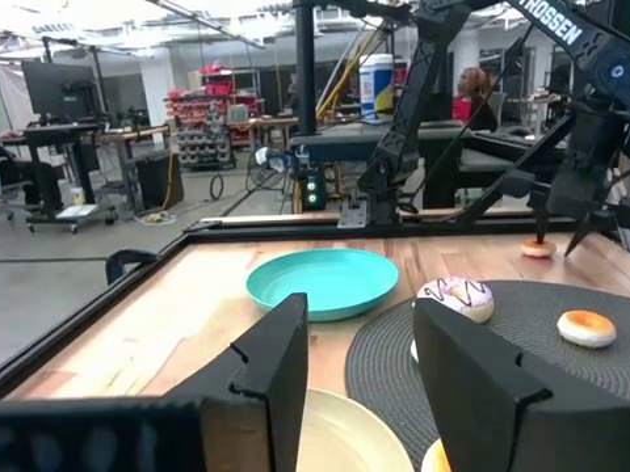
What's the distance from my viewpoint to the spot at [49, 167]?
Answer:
3585 mm.
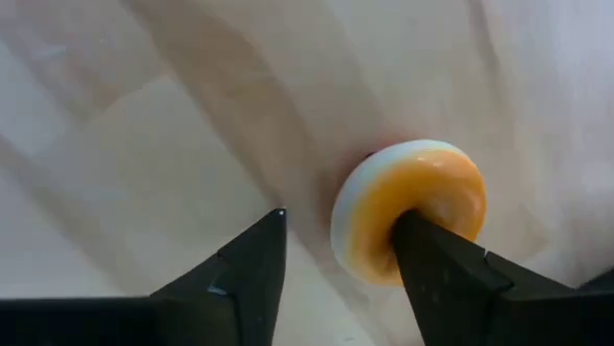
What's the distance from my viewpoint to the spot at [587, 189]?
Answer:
136 mm.
